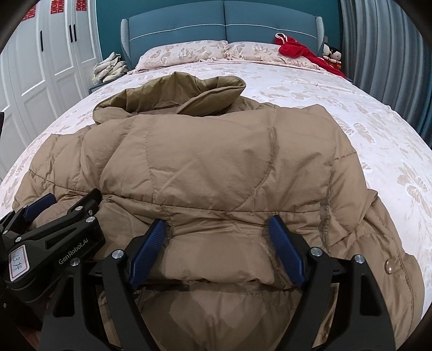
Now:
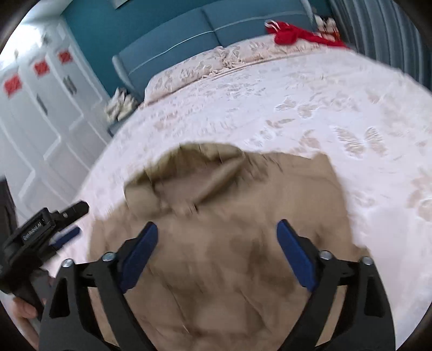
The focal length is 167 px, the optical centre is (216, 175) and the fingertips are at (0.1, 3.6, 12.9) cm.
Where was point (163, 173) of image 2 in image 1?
[145, 98]
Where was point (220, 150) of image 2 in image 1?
[218, 80]
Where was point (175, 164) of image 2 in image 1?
[161, 93]
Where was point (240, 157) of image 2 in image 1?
[240, 87]
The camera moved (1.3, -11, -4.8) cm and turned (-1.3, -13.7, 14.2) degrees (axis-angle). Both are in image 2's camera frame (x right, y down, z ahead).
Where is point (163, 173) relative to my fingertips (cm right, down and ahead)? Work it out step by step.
In image 1: (145, 98)
Lens distortion: too large to triangulate
Estimated depth ~ 31.9 cm
Right of the camera ~ -10.5 cm
Down from the camera ~ -0.4 cm
Offset = (right, down, depth) - fingertips = (-10.5, -0.4, 31.9) - (0.1, 3.6, 12.9) = (-10.6, -4.0, 19.0) cm
Between the fingers? no
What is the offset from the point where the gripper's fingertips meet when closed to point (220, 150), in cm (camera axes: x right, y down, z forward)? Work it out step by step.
In image 1: (218, 80)
Lens distortion: too large to triangulate
Estimated depth ~ 25.7 cm
Right of the camera = (x - centre x) * depth / focal length = (220 - 216) * 25.7 / 167 = 0.6 cm
Down from the camera = (y - centre y) * depth / focal length = (150 - 175) * 25.7 / 167 = -3.8 cm
Offset = (right, down, depth) - fingertips = (0.6, -3.8, 25.7) - (0.1, 3.6, 12.9) = (0.5, -7.4, 12.8) cm
Between the fingers? no
